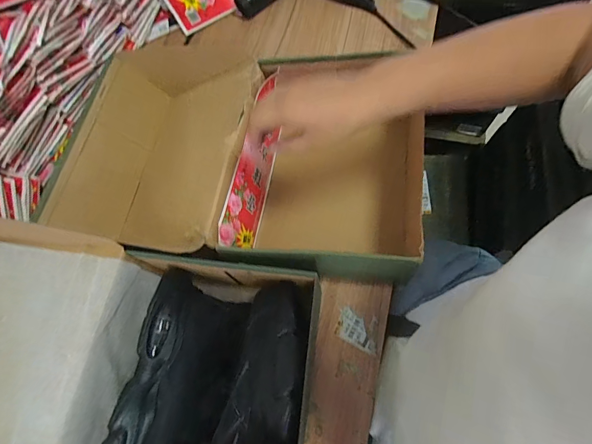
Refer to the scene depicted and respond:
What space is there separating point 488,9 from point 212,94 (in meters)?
0.554

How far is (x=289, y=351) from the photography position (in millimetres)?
373

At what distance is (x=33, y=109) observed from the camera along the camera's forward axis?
54.8 cm

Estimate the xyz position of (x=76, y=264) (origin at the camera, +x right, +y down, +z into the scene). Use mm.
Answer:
(-285, 55, 442)

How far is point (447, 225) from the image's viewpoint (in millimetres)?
912

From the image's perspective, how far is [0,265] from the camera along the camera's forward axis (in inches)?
18.75

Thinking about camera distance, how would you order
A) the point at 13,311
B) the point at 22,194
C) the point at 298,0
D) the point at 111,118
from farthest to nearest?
1. the point at 298,0
2. the point at 111,118
3. the point at 22,194
4. the point at 13,311

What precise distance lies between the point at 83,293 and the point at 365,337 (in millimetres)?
374

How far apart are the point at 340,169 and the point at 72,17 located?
52.3 cm

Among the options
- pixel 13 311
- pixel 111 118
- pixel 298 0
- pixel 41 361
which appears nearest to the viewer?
pixel 41 361

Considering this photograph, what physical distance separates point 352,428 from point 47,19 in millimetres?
758

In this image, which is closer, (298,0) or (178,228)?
(178,228)

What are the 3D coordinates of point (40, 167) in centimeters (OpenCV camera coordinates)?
(-43.0, -9.3, 57.3)

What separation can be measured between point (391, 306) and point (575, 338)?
32.9cm

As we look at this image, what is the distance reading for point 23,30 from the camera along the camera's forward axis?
50.8cm

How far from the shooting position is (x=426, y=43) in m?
0.650

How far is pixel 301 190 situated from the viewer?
559mm

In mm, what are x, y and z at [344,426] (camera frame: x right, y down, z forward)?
(63, 265, 441)

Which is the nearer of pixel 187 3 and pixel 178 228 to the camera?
pixel 178 228

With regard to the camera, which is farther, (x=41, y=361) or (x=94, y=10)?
(x=94, y=10)

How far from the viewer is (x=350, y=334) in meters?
0.485

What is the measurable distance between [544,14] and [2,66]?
66.5cm

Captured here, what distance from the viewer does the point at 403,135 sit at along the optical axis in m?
0.504
